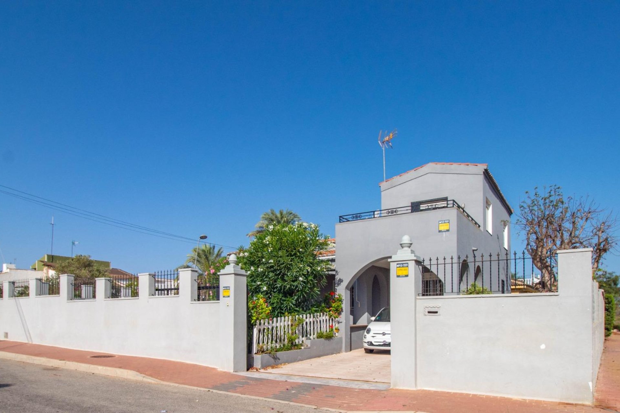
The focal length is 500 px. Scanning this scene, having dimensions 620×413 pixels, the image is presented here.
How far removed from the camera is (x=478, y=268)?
18.9 meters

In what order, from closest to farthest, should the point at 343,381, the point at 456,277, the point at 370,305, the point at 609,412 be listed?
the point at 609,412, the point at 343,381, the point at 456,277, the point at 370,305

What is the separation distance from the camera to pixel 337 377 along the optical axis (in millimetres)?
11719

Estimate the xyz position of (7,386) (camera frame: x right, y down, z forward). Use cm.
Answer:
(-625, 371, 1030)

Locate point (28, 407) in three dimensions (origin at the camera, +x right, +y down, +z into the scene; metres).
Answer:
(-4.63, 3.31, 8.21)

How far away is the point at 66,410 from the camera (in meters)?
8.04

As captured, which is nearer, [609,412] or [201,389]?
[609,412]

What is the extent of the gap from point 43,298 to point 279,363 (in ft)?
36.8

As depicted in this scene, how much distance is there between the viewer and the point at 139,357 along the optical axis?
49.4 feet

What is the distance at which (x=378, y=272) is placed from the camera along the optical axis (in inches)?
874

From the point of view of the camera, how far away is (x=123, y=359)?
14570mm

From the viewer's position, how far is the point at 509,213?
92.3 feet

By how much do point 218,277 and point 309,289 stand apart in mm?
3471

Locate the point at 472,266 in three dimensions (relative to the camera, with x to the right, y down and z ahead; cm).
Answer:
(580, 216, 1778)

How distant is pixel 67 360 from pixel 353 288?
1047 centimetres

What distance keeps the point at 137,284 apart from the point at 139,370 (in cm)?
422

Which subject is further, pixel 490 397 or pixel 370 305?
pixel 370 305

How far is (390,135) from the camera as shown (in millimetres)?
23500

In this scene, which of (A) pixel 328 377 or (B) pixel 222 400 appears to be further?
(A) pixel 328 377

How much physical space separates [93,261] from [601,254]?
3619 centimetres

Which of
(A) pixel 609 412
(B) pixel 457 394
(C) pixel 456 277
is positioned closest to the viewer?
(A) pixel 609 412

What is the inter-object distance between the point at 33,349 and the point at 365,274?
12.7 metres

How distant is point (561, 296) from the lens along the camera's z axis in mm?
8477
